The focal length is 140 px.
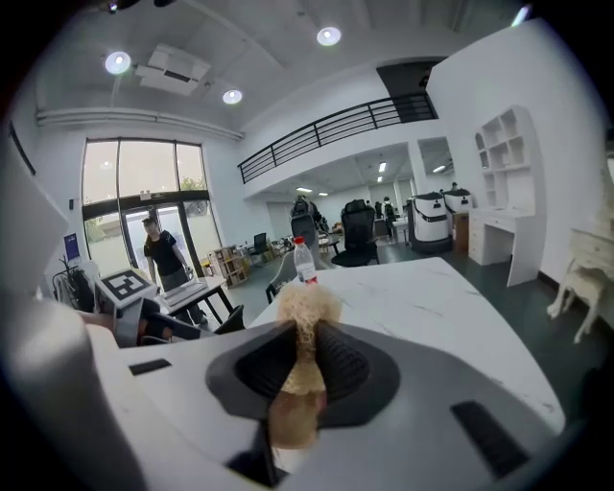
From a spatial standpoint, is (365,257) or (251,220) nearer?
(365,257)

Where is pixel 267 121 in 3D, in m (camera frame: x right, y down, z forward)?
(-1.314, -4.050, 3.616)

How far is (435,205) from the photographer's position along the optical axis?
188.6 cm

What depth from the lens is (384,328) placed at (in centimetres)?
29.3

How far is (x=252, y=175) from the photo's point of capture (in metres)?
4.396

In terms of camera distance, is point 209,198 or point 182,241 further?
point 209,198

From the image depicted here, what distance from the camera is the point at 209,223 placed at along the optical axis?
3.848 m

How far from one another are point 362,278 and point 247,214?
4954mm

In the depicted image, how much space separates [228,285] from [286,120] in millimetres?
4730

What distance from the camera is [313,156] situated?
10.932 feet

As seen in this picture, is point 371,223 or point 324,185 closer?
point 371,223

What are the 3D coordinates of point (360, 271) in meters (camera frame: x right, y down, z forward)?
(0.227, 0.101, 0.614)

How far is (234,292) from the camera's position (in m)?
2.615

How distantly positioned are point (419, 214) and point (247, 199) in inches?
196.33

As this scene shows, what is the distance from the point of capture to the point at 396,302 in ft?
1.192

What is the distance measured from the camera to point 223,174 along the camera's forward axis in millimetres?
3921

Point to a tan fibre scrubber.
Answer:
[305,316]

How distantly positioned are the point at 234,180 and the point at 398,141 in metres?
4.830
